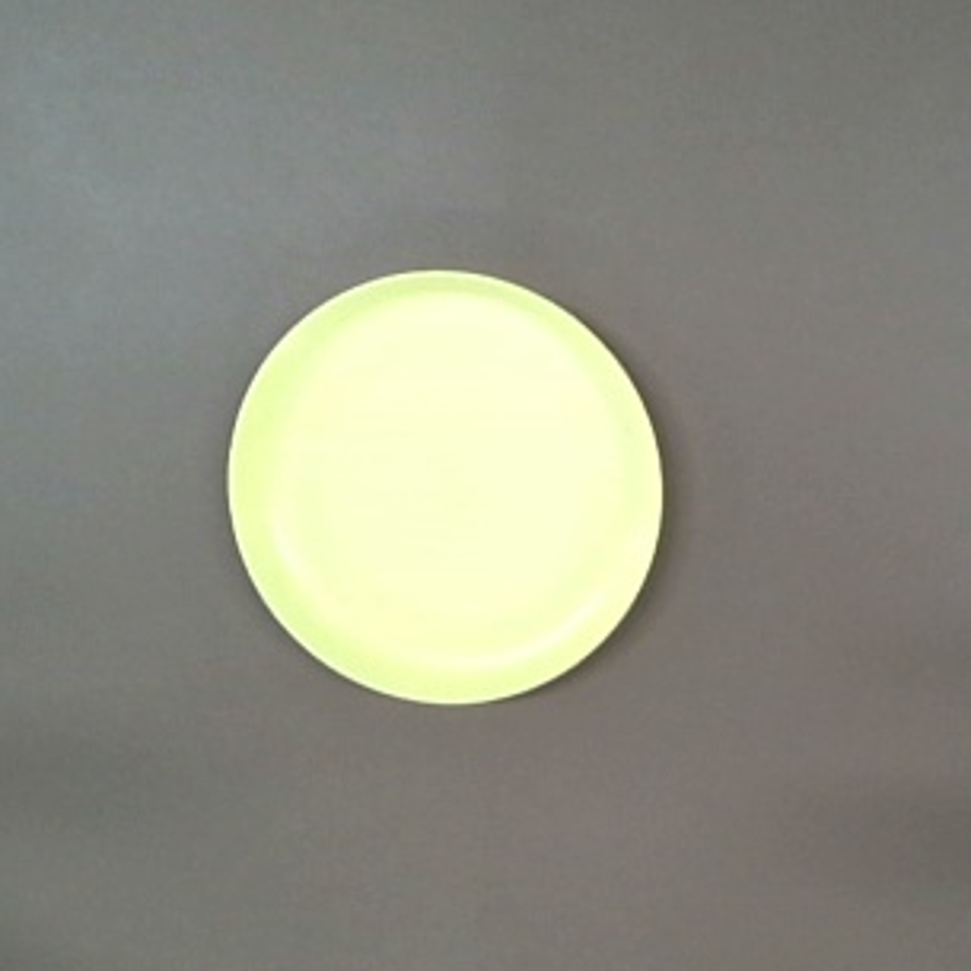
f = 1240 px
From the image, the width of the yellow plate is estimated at 185 millimetres.
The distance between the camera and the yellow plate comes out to 535 millimetres.
